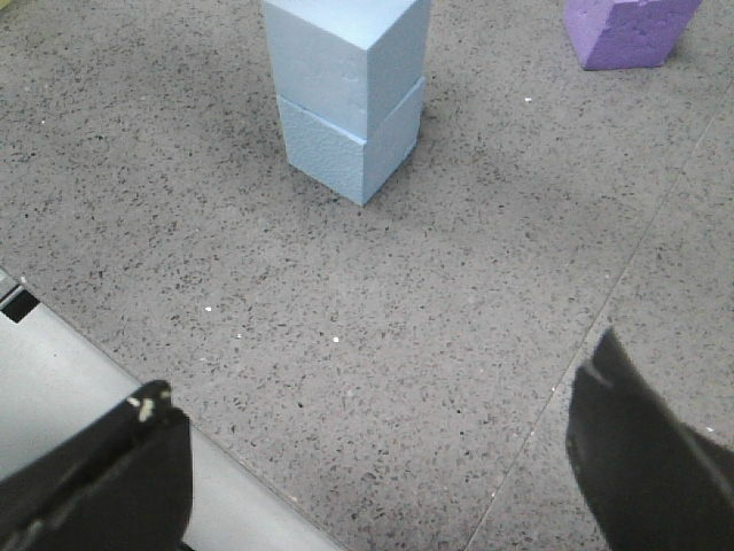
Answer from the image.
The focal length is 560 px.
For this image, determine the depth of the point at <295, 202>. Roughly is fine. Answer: Around 35 centimeters.
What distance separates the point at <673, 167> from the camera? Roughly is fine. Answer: Around 37 centimeters.
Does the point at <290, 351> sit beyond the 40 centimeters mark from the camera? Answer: Nope.
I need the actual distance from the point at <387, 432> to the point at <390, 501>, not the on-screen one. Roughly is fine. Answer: Around 3 centimeters.
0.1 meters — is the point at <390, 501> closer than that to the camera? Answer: Nope.
